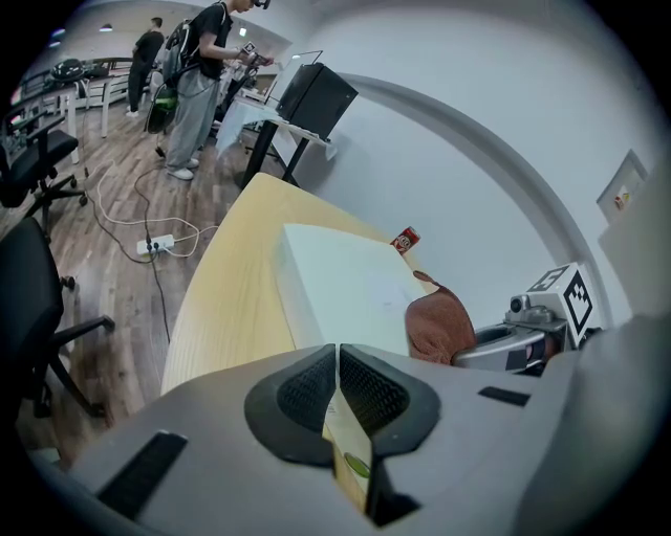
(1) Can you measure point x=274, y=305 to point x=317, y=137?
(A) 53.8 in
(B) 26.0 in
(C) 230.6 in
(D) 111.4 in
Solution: (A)
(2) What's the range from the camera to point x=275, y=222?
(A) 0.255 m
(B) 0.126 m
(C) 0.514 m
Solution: (A)
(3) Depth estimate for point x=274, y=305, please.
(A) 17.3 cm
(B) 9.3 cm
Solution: (A)
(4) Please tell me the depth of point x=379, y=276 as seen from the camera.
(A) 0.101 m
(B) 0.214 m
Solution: (B)
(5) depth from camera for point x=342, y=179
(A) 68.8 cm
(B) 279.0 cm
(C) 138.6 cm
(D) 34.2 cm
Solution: (C)
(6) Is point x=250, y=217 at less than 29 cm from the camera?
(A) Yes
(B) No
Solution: (A)
